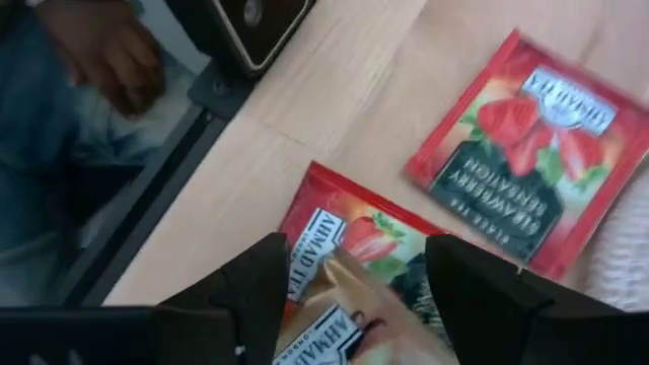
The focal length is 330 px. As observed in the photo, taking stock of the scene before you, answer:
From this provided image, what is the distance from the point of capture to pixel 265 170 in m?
0.12

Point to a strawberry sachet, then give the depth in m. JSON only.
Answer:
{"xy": [527, 152], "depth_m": 0.117}

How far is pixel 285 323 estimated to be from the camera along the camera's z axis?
0.10 meters

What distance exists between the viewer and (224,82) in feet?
0.44

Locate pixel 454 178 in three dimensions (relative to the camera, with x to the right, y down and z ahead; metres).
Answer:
(0.046, -0.002, 0.117)

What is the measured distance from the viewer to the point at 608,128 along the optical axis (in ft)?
0.38

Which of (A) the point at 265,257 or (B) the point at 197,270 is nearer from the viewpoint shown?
(A) the point at 265,257

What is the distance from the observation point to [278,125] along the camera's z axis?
5.09 inches

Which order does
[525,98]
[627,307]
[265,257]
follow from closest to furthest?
[265,257] → [627,307] → [525,98]

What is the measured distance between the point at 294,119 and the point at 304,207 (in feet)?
0.12

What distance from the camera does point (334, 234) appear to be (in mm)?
111

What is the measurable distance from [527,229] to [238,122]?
113 millimetres

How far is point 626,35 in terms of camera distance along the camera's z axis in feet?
0.42

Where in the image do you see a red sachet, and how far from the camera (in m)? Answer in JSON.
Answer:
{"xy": [346, 244], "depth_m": 0.111}

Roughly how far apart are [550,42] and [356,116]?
8.3cm

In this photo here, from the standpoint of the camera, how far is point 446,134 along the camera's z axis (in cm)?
12.2

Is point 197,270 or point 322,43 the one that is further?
point 322,43

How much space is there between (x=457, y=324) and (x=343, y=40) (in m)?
0.11

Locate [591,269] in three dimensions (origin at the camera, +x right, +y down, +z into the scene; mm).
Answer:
(86, 28, 104)
